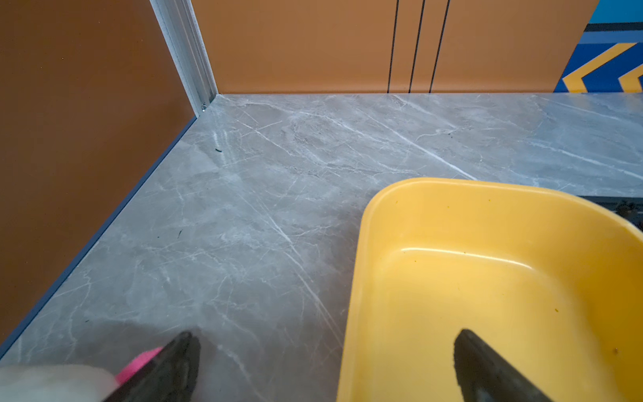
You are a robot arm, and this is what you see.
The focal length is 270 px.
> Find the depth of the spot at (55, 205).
10.8 inches.
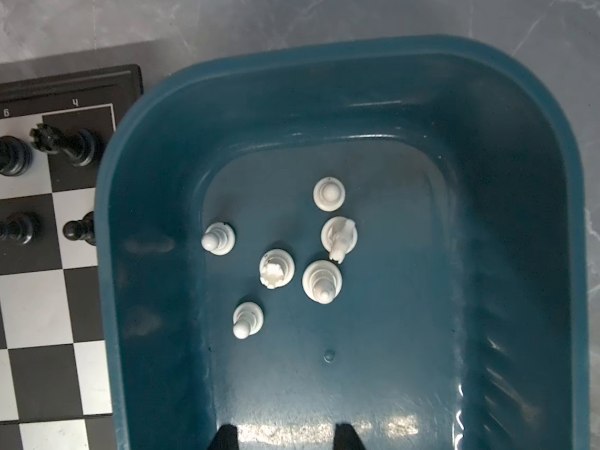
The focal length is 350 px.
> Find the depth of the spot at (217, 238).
6.6 inches.
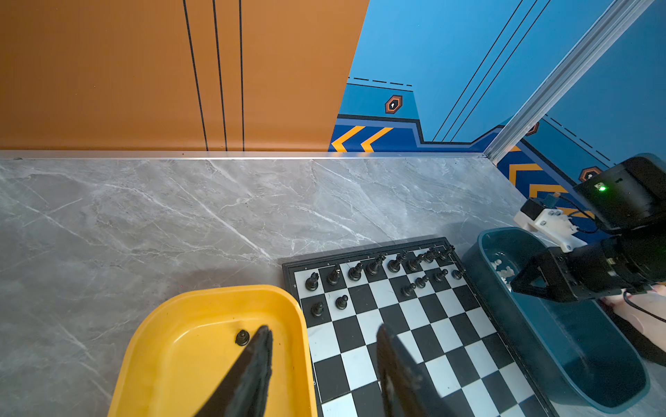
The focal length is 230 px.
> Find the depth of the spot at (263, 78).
16.7 inches.
